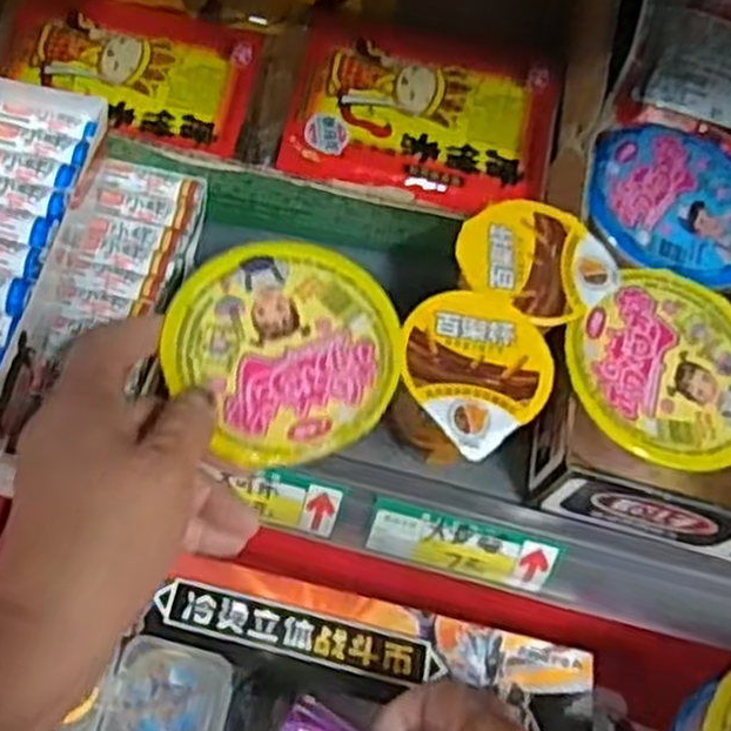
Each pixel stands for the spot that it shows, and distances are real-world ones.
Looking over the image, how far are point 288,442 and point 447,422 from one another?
69 millimetres

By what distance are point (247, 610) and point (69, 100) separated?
10.70 inches

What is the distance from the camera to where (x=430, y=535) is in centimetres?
46.6

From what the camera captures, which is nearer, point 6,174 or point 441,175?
point 6,174

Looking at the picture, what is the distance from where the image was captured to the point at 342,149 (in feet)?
1.656

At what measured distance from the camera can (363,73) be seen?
52.7 centimetres

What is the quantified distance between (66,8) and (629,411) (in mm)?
372

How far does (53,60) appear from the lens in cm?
50.0

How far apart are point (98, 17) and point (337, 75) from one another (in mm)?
143

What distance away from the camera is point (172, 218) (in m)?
0.443

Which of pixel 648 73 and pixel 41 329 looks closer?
pixel 41 329

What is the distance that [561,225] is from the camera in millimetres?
449

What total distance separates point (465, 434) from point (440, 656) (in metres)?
0.161

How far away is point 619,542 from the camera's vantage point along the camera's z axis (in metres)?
0.471

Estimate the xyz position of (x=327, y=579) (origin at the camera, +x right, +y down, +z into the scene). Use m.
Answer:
(-0.022, 0.113, 0.516)

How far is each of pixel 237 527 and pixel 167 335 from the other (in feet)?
0.259

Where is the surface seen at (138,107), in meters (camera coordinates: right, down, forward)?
(-0.124, -0.141, 0.494)

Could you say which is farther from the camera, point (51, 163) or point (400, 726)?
point (400, 726)

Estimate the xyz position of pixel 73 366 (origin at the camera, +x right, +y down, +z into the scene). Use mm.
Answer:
(-104, 0, 328)

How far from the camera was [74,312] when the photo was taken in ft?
1.317

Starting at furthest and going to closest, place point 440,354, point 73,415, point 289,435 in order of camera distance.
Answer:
point 440,354 → point 289,435 → point 73,415

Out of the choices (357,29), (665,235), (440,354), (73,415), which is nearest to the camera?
(73,415)

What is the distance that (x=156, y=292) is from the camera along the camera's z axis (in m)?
0.416
